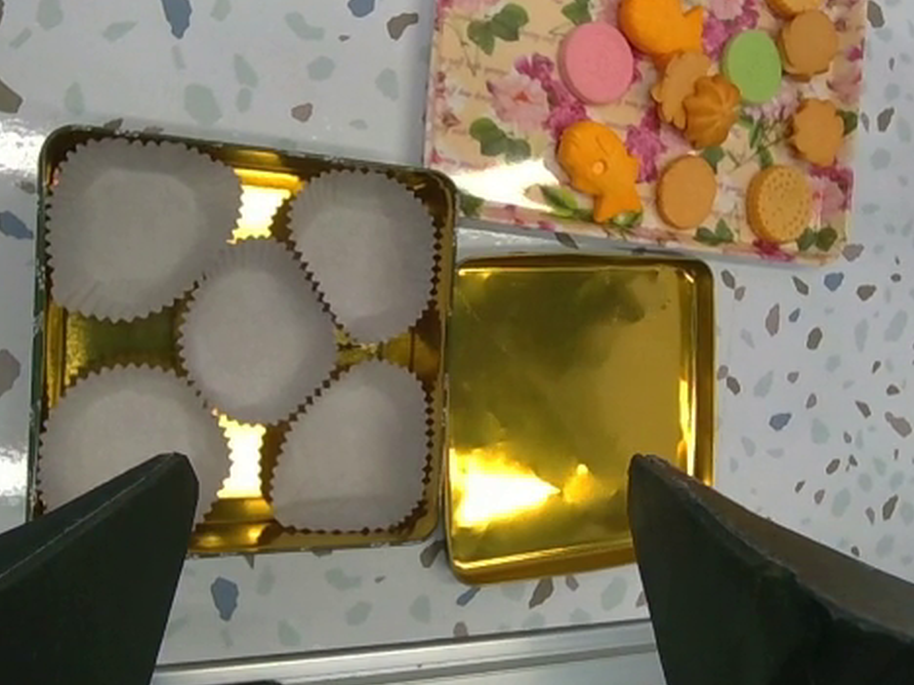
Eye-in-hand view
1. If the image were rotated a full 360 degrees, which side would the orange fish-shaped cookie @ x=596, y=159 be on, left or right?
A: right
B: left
A
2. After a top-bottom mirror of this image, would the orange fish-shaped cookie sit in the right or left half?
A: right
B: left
A
